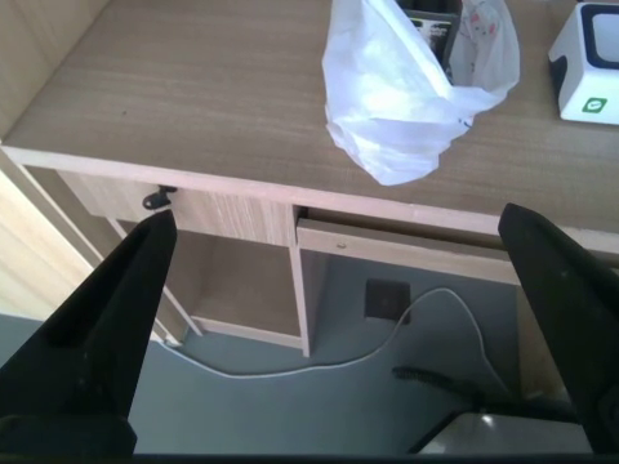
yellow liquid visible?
no
Locate the bag and estimate the distance from the camera (centimeters). Write None for anything that's not in the picture.
(413, 90), 32.8 cm
